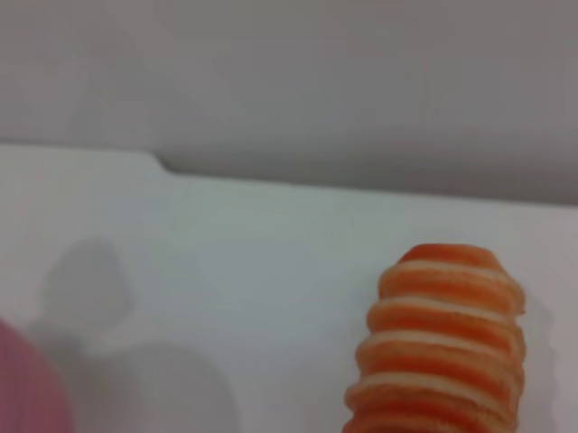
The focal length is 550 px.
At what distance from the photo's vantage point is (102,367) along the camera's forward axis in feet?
1.097

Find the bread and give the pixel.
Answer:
(442,353)

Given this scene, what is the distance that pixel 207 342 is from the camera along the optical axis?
1.055ft

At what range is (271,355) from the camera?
302mm

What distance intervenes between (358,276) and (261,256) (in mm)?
69

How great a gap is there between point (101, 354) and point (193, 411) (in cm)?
8.4

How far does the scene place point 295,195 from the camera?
0.386m

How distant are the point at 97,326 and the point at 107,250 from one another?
7.0 cm

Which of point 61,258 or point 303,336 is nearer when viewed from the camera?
point 303,336

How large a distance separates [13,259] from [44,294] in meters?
0.068

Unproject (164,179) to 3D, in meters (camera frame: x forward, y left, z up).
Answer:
(0.454, 0.108, 0.032)

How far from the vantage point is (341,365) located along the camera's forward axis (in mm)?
286

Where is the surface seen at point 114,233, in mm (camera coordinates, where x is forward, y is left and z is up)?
(423, 139, -12)

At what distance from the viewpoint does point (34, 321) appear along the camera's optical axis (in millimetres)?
383

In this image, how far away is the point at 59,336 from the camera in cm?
36.5

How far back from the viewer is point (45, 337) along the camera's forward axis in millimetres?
368

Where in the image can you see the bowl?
(28, 389)
